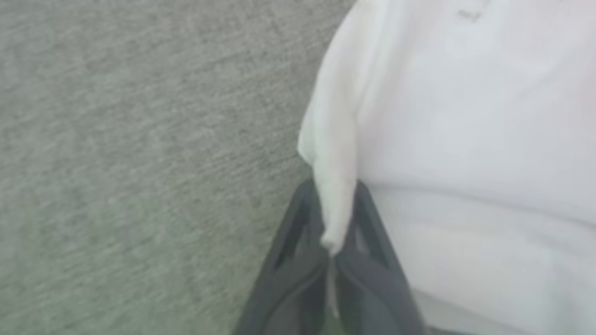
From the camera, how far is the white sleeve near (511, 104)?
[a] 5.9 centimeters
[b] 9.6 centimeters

[b]

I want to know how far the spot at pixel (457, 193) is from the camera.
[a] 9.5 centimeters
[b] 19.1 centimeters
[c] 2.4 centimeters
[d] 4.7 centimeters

[a]

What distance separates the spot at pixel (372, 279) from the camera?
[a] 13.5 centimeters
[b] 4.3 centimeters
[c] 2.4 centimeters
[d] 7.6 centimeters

[d]

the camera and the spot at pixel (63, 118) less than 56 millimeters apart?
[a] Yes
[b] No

[b]

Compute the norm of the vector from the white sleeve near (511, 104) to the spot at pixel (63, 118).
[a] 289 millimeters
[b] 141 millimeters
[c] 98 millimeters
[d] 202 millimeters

[c]

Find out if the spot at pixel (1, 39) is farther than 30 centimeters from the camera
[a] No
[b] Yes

[a]

